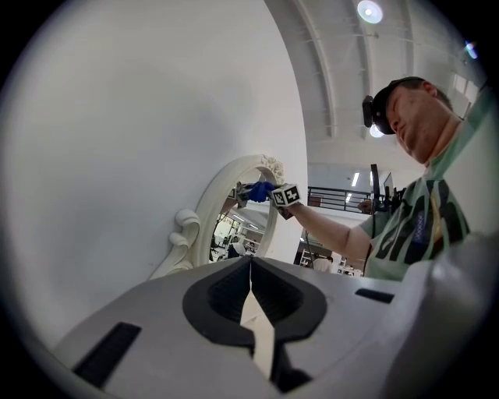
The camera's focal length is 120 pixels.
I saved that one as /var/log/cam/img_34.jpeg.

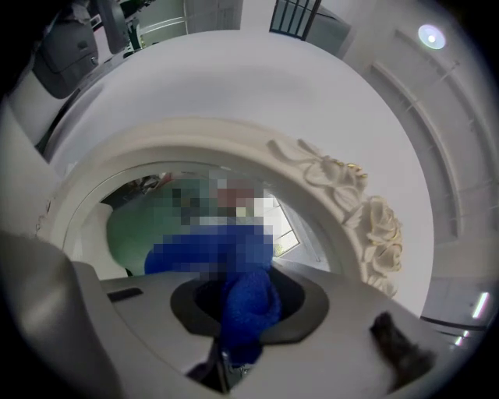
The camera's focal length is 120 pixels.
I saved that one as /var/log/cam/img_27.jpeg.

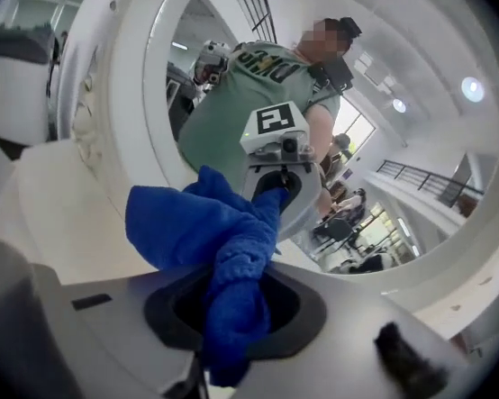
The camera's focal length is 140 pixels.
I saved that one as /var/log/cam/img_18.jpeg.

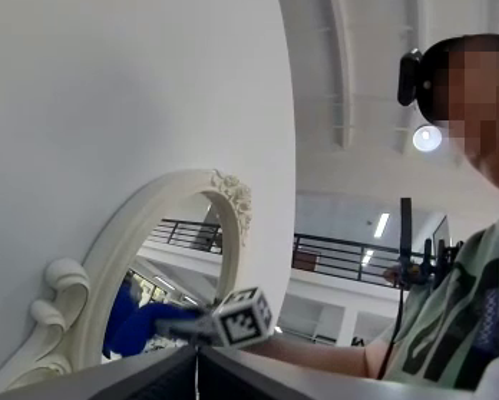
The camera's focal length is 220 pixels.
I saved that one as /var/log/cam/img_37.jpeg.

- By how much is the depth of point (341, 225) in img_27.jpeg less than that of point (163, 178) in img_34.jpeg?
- 14.2cm
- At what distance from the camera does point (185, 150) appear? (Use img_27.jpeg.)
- 10.5cm
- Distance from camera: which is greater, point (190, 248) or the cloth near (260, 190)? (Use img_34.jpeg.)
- the cloth near (260, 190)
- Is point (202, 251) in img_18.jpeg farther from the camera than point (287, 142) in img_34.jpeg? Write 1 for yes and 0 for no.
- 0
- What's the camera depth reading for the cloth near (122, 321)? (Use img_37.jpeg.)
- 28.7cm
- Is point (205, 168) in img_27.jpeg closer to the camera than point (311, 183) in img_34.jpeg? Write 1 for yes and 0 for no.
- 1
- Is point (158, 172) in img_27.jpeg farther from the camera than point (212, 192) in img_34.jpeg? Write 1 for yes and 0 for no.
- 0
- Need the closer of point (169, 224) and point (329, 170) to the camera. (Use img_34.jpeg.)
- point (169, 224)
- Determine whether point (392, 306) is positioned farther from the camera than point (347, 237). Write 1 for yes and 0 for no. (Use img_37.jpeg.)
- 0
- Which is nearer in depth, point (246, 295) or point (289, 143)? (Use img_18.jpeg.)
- point (246, 295)
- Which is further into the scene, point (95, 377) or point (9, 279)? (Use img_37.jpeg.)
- point (9, 279)
